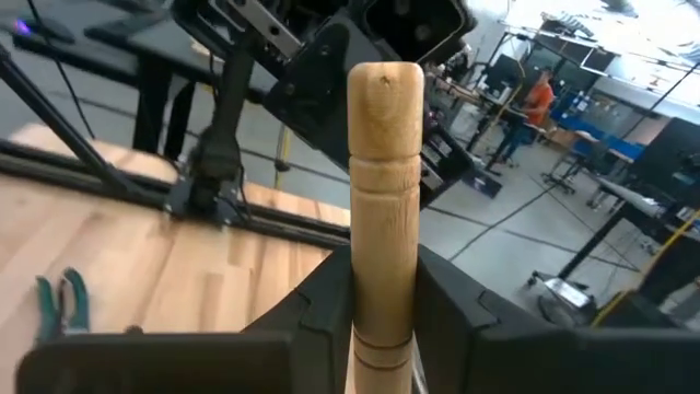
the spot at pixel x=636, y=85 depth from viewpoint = 4.360 metres
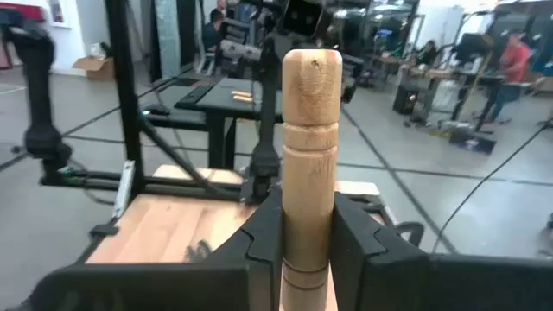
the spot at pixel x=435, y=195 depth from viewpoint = 2.710 metres
